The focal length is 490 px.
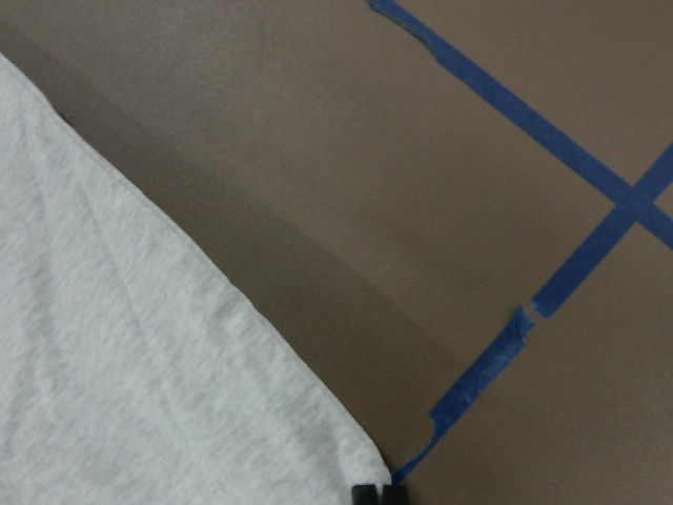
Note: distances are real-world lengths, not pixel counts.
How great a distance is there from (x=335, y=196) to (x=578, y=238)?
0.101 meters

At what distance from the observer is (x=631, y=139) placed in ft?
0.658

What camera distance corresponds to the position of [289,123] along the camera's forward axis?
219 mm

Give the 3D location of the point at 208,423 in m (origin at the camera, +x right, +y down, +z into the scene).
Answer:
(-0.053, 0.070, 0.198)

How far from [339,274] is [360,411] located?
0.057 metres

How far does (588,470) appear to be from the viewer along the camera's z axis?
18.4 cm

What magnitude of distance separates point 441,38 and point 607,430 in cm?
17.6

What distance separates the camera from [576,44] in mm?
209

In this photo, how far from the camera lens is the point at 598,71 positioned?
20.6cm

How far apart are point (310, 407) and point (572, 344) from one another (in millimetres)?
105

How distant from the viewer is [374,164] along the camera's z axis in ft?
0.694

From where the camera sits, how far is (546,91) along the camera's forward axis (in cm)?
20.8

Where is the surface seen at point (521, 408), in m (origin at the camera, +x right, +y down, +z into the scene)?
(0.071, 0.062, 0.190)

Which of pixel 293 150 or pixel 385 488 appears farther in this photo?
pixel 293 150

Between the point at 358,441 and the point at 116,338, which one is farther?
the point at 116,338

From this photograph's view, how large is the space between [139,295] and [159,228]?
30 mm

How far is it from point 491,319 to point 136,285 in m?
0.153

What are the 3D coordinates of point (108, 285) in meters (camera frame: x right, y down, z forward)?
(-0.102, 0.015, 0.216)

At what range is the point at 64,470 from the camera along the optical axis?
207 mm

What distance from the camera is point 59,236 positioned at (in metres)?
0.223
